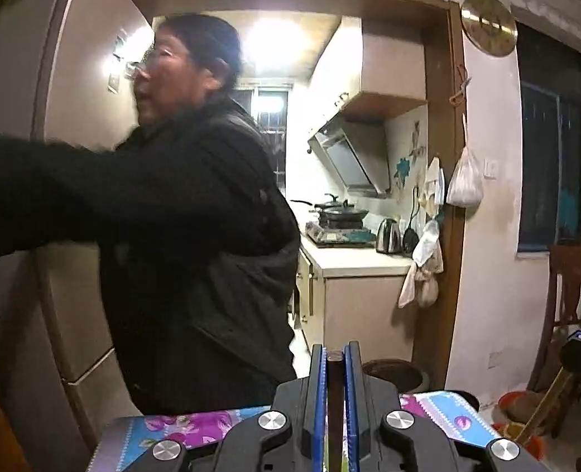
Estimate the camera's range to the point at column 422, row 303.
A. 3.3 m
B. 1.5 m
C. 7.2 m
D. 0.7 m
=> B
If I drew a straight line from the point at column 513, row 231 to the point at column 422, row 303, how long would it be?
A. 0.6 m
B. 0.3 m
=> A
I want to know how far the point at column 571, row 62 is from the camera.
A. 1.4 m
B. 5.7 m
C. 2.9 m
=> A
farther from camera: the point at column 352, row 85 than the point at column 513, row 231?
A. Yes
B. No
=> A
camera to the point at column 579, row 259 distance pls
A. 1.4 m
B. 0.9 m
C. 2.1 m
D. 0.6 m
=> A
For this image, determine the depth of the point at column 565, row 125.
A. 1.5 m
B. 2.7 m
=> A
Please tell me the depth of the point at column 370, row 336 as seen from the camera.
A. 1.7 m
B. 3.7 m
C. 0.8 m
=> A
